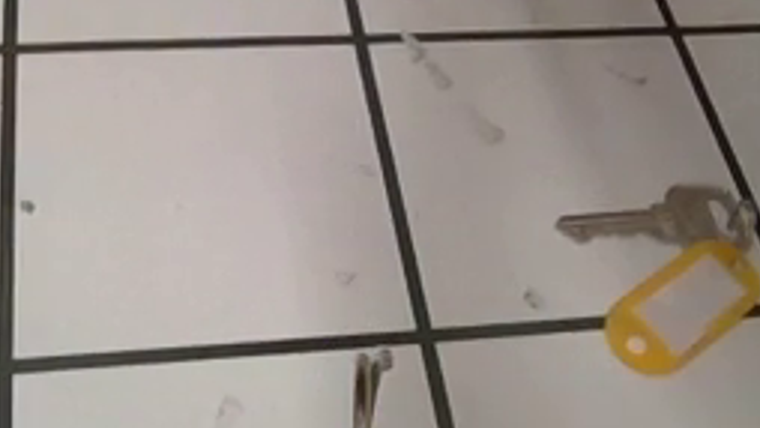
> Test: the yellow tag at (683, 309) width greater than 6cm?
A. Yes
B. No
B. No
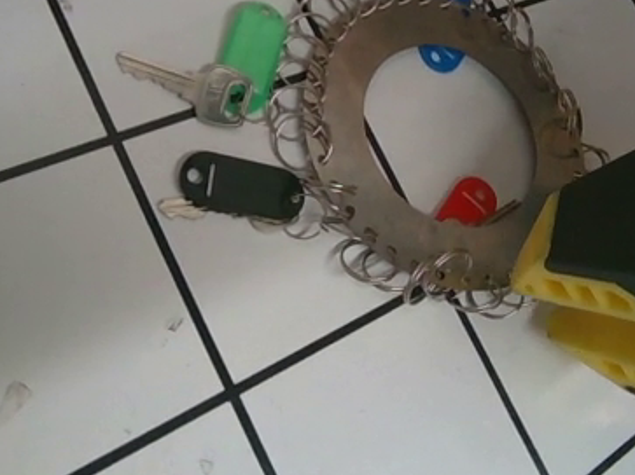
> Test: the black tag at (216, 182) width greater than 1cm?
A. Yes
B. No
A. Yes
